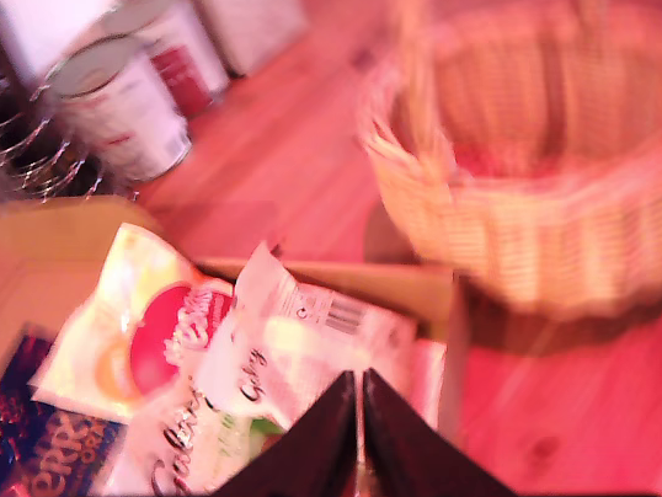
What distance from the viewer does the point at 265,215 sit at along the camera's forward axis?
0.524 metres

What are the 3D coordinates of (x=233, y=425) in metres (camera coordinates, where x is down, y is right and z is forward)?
(0.102, -0.057, 0.321)

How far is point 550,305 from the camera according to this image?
0.348 m

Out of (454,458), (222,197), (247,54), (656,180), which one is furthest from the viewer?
(247,54)

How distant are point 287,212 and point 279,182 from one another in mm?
45

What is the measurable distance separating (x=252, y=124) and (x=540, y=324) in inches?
15.42

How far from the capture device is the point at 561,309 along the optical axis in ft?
1.143

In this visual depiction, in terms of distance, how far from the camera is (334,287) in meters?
0.383

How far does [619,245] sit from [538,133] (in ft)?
0.558

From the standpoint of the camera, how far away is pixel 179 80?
0.638m

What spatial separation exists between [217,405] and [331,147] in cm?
32.5

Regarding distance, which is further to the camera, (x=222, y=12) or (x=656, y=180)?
(x=222, y=12)

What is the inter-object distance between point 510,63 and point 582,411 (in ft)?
0.819

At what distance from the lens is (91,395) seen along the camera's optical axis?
0.327 metres

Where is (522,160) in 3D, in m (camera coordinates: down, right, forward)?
(-0.072, 0.156, 0.456)

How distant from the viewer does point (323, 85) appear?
635 mm

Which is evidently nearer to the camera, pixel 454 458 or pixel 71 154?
pixel 454 458

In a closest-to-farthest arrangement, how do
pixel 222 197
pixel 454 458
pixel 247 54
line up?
pixel 454 458, pixel 222 197, pixel 247 54

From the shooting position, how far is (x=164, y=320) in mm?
359

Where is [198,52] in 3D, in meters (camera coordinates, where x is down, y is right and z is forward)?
(-0.220, -0.148, 0.638)

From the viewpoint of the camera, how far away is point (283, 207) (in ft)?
1.717

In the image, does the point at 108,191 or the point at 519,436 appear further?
the point at 108,191

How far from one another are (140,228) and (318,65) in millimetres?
360
